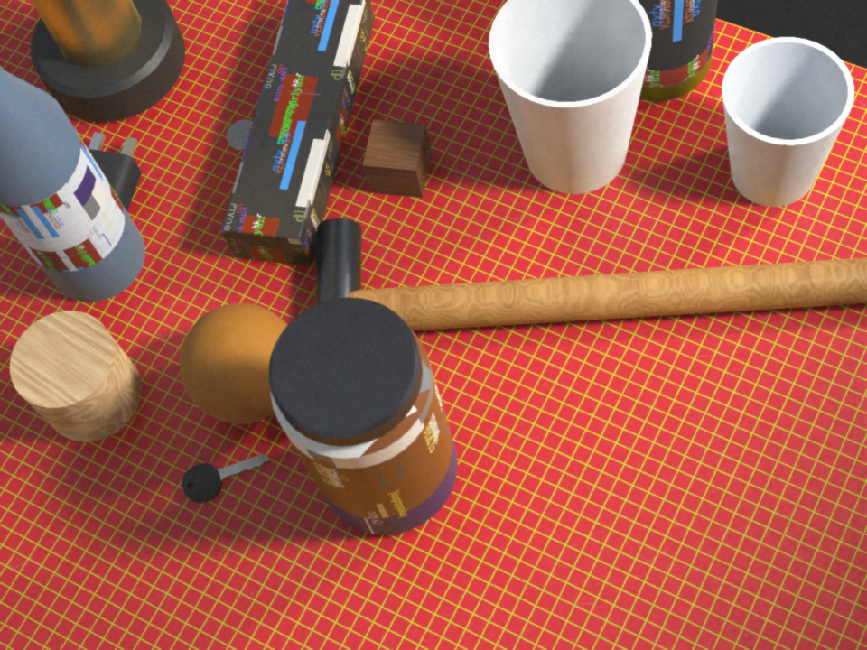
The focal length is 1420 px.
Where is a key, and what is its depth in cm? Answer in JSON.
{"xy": [214, 478], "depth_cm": 79.1}
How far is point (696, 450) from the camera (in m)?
0.77
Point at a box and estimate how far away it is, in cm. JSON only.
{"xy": [298, 131], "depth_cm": 84.4}
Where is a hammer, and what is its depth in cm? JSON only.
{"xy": [586, 289], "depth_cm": 78.8}
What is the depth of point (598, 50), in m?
0.81
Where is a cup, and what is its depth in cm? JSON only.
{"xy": [783, 108], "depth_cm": 81.8}
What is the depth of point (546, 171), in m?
0.83
